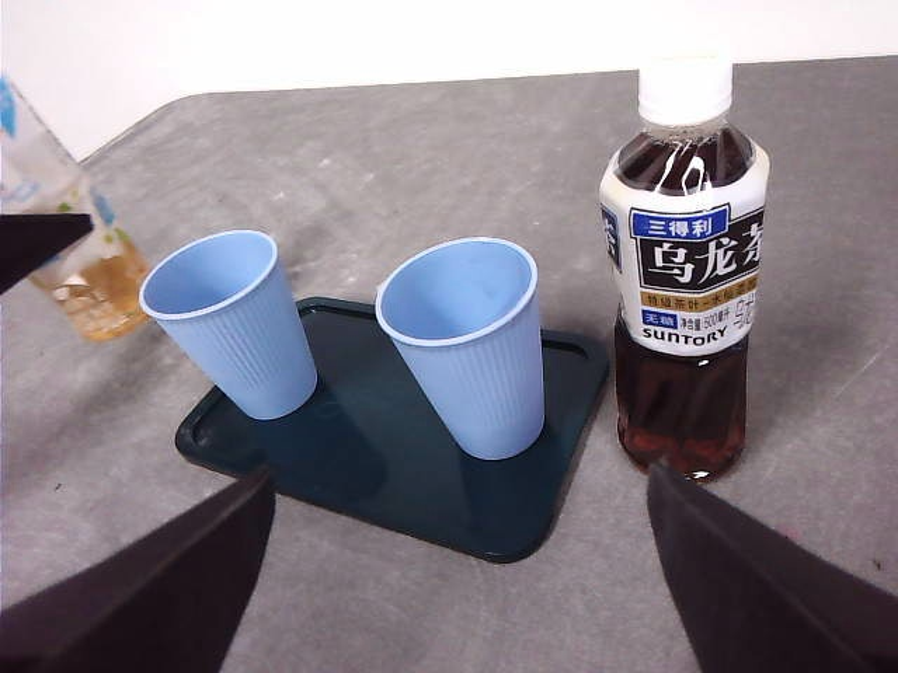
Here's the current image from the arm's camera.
hand lateral shift for the tray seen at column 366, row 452 - Left 5.8 cm.
the tray observed depth - 38.9 cm.
L/R of the cup seen at column 257, row 330 w.r.t. gripper - Left.
finger alignment to the bottle seen at column 684, row 188 - Right 7.7 cm, up 4.0 cm.
